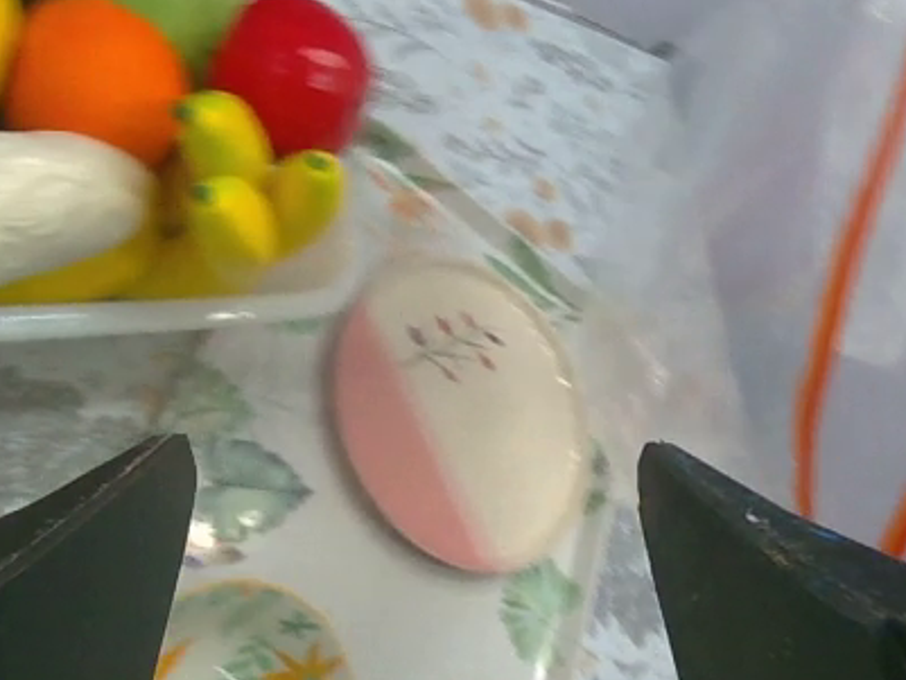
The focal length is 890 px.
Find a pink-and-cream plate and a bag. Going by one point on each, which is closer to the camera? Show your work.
Pink-and-cream plate: pixel (455, 394), depth: about 57.1 cm
Bag: pixel (886, 134), depth: about 76.0 cm
Comparison: 57.1 < 76.0
Closer: pink-and-cream plate
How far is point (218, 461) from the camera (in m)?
0.47
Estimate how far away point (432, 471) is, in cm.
54.1
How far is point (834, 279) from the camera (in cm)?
78.2
